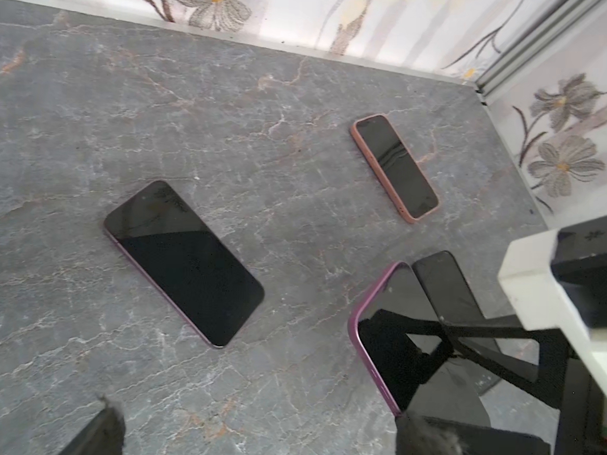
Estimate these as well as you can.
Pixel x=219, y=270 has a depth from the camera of 309 millimeters.
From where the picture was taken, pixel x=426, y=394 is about 239 millimeters away.
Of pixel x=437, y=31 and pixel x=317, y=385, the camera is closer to pixel x=317, y=385.
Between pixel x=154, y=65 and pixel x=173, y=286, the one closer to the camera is pixel x=173, y=286.
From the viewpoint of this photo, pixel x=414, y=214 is 471 millimeters away.
